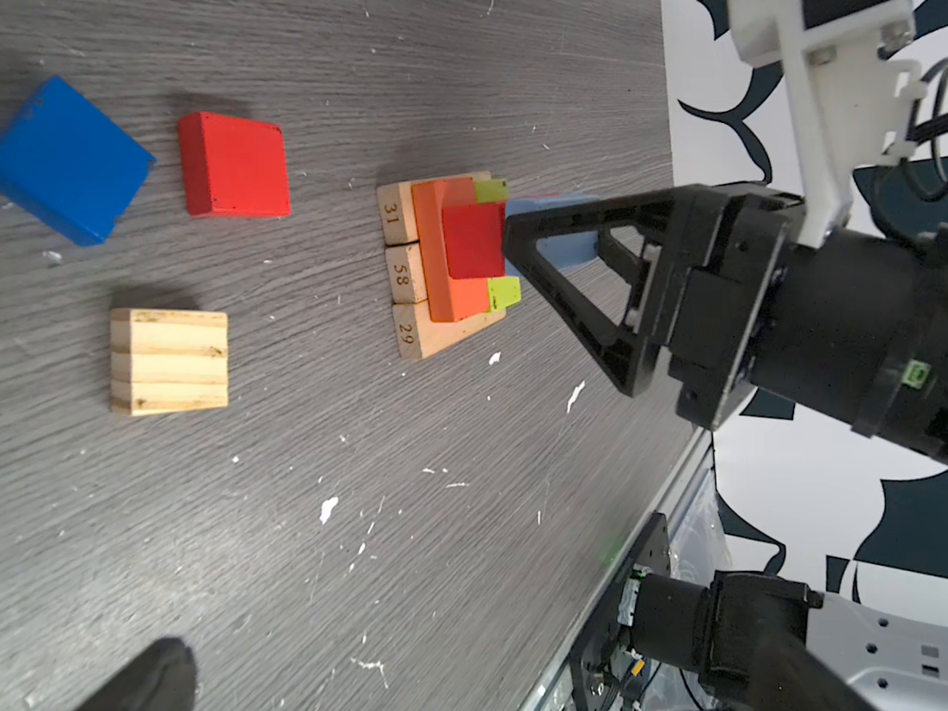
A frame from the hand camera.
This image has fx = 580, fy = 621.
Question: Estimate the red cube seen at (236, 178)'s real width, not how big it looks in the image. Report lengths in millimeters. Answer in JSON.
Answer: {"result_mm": 33}

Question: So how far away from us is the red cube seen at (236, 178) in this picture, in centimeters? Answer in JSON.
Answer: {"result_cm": 18.9}

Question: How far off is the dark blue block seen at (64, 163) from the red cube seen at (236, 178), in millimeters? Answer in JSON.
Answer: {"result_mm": 50}

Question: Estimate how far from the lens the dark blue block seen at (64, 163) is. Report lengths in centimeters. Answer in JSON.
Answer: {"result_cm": 14.9}

